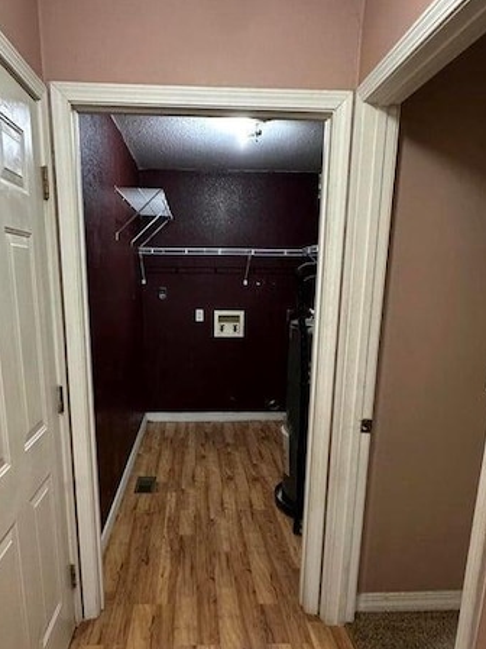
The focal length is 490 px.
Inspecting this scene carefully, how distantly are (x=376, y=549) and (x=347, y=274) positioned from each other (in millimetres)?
1171

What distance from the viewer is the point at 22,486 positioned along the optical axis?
4.37ft

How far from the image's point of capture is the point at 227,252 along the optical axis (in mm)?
4844

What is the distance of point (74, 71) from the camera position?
1729 mm

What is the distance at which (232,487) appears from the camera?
3.37 m

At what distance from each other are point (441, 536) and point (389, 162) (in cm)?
153

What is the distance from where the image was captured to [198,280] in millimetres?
4861

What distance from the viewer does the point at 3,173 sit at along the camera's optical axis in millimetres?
1346

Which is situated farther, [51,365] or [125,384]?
[125,384]

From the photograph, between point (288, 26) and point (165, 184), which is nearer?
point (288, 26)

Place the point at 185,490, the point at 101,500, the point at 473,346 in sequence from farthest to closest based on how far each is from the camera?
the point at 185,490, the point at 101,500, the point at 473,346

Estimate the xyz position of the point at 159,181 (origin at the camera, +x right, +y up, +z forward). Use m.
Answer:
(-0.81, 1.28, 4.82)

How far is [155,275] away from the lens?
4800 millimetres

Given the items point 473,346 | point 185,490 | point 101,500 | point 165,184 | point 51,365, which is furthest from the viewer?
point 165,184

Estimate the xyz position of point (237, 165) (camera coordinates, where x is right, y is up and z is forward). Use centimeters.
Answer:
(-7, 137, 471)

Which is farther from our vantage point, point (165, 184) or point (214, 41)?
point (165, 184)

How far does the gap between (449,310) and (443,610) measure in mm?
1326

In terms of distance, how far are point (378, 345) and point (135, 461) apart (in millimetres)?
2576

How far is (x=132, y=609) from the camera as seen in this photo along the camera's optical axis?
199cm

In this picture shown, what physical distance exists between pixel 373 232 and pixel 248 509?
199 cm

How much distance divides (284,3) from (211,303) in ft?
10.6

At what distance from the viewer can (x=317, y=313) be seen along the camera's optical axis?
1.89 m

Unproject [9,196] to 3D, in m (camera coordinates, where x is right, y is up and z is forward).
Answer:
(-0.65, 0.34, 1.38)
